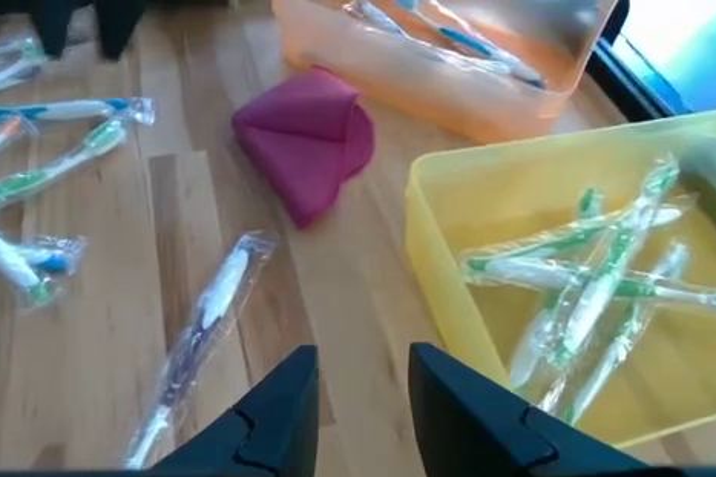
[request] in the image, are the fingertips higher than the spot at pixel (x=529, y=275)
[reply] No.
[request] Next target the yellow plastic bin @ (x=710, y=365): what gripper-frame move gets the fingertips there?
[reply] Right 23.0 centimeters / down 10.5 centimeters / forward 17.1 centimeters.
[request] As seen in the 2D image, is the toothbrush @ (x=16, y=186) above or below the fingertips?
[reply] Above.
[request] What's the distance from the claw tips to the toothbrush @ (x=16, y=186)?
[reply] 33.6 centimeters.
